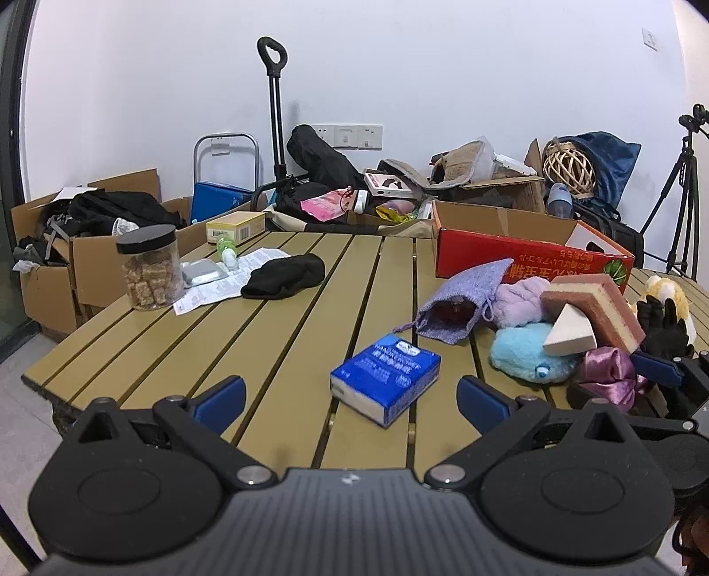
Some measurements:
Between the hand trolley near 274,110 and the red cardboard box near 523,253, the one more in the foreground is the red cardboard box.
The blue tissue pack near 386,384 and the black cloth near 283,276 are 23.6 cm apart.
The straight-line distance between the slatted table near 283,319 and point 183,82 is 132.3 cm.
